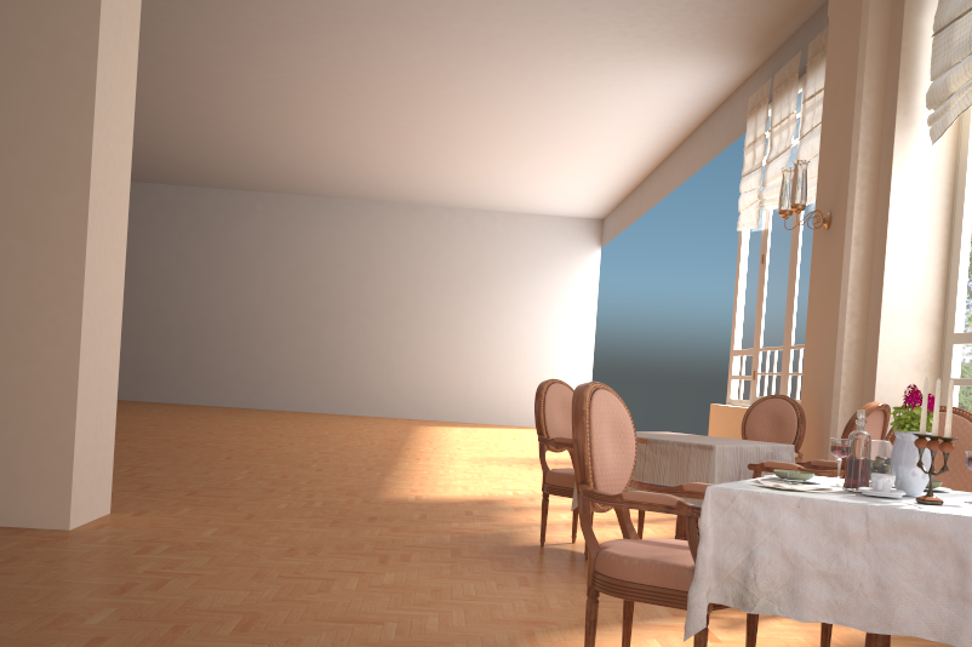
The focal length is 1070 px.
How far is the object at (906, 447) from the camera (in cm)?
291.2
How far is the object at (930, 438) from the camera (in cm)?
272.5
